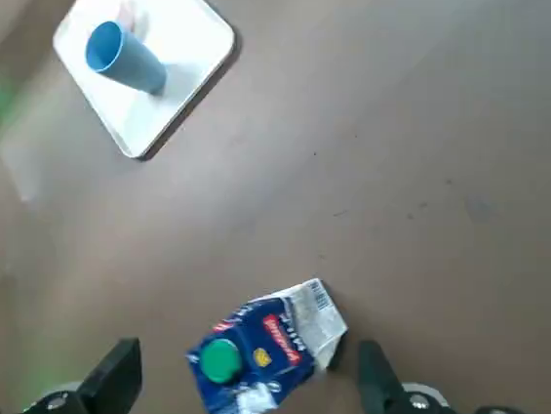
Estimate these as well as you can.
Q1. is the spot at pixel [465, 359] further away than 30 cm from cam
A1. yes

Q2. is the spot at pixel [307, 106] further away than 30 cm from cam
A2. yes

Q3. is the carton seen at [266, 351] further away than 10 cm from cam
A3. yes

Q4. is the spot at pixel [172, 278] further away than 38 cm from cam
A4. yes

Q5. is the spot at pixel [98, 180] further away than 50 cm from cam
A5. yes

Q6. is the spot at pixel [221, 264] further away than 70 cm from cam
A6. no

